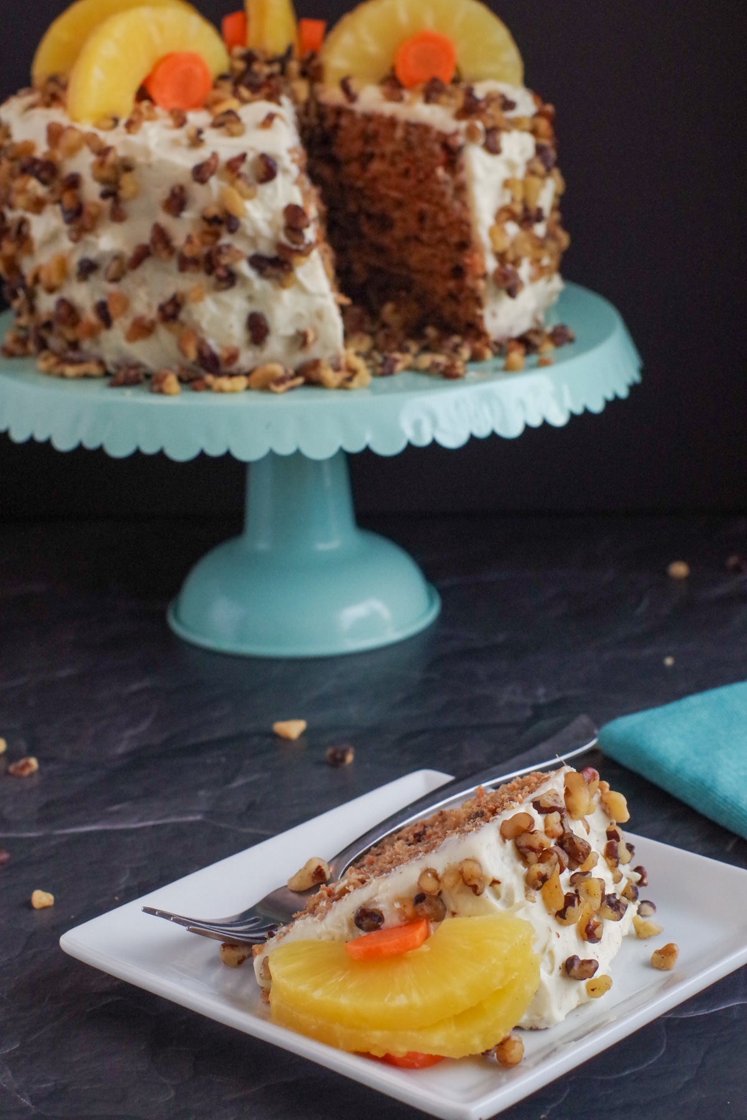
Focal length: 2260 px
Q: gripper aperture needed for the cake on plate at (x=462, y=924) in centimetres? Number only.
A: 6.5
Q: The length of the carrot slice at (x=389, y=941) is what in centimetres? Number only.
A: 2.4
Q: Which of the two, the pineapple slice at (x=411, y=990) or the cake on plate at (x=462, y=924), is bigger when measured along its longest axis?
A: cake on plate
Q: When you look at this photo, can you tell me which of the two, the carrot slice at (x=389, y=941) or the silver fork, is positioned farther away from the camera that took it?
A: silver fork
